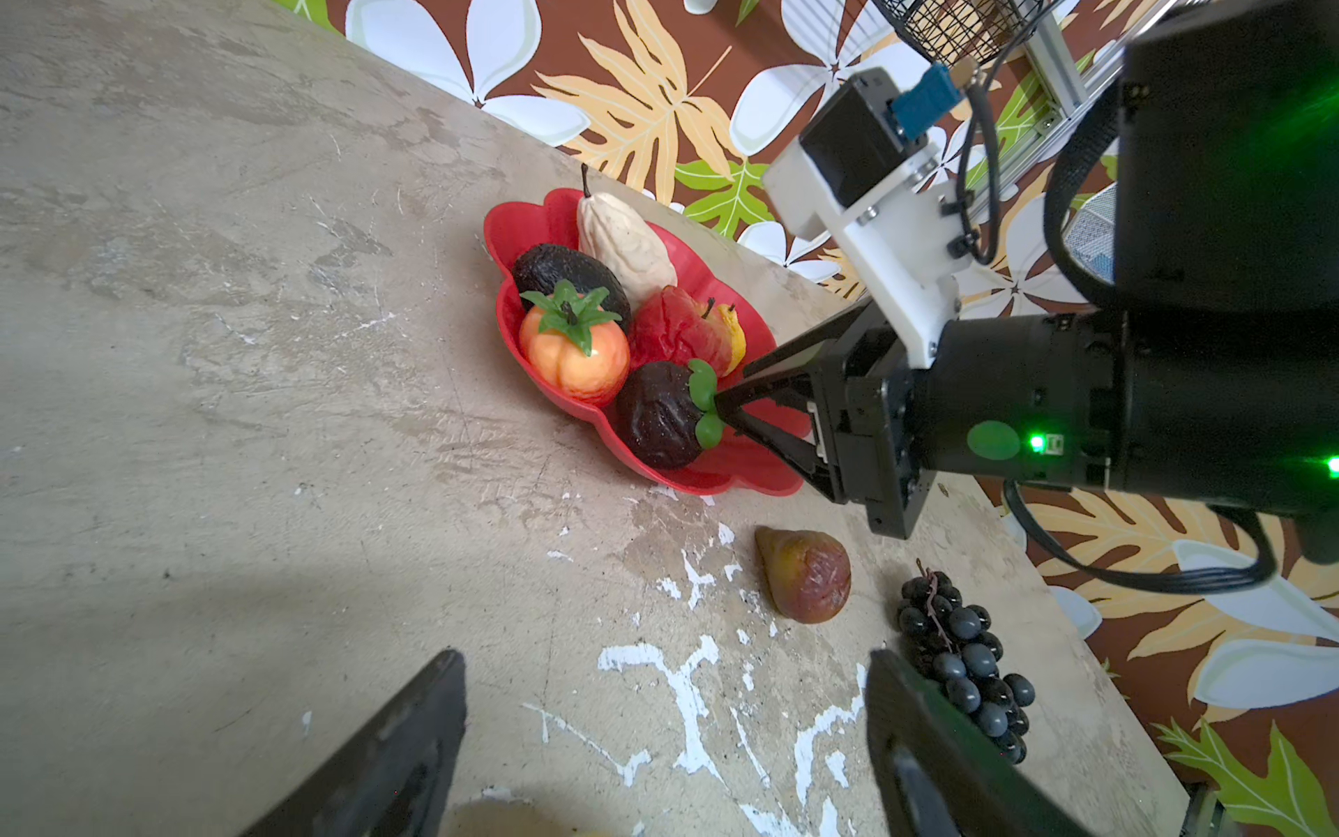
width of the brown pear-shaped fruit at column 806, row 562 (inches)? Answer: Somewhere near 1.9 in.
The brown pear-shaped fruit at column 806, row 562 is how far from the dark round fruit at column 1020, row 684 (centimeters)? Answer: Close to 18.0 cm.
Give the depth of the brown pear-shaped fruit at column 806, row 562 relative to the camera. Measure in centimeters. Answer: About 27.1 cm.
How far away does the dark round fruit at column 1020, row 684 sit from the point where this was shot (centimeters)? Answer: It's roughly 30.9 cm from the lens.
